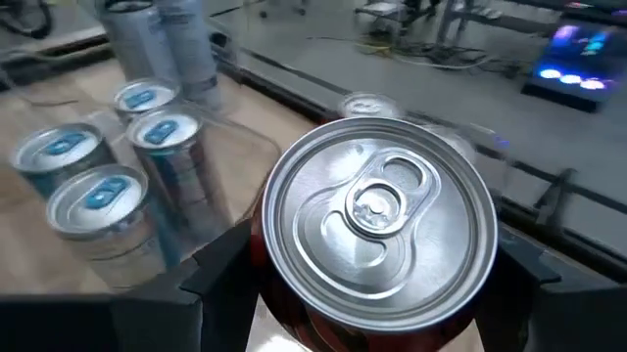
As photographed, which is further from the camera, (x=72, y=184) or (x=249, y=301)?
(x=72, y=184)

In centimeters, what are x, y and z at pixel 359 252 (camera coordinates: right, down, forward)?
(1.0, 1.7, 7.3)

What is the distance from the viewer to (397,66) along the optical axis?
103.92 inches

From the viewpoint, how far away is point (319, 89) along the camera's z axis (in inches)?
92.10

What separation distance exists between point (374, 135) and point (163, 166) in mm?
180

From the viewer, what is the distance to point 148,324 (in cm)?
4.4

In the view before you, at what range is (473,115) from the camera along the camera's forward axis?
6.964ft

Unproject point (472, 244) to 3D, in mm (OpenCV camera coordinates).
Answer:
(36, 16, 74)

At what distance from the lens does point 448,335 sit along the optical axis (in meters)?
0.07

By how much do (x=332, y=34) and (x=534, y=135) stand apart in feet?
6.60

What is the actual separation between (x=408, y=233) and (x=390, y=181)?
0.01 m

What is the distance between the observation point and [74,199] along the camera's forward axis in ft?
0.60

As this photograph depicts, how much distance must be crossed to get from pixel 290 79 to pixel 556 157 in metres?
1.81

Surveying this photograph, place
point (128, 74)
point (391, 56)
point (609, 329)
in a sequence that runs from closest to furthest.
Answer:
point (609, 329)
point (128, 74)
point (391, 56)

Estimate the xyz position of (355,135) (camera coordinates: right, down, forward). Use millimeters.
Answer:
(11, -12, 90)

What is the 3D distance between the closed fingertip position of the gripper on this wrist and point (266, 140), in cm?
36.1

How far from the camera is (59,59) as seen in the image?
0.60 meters

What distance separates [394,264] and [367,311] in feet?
0.04

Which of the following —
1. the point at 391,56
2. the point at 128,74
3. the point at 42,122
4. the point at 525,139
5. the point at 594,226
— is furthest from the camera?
the point at 391,56

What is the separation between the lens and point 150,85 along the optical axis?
0.28m

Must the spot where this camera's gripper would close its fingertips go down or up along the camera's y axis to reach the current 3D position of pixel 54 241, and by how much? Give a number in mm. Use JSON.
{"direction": "down", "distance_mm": 46}

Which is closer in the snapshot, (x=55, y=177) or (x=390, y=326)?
(x=390, y=326)

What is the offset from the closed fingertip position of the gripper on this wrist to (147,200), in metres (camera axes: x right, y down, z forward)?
(-0.117, -0.004, 0.091)

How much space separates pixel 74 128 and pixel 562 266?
0.29 meters

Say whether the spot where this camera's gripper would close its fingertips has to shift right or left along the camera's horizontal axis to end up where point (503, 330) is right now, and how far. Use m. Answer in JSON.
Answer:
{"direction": "right", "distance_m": 0.031}

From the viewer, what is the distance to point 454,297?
0.222 ft

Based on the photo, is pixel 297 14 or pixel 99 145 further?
pixel 297 14
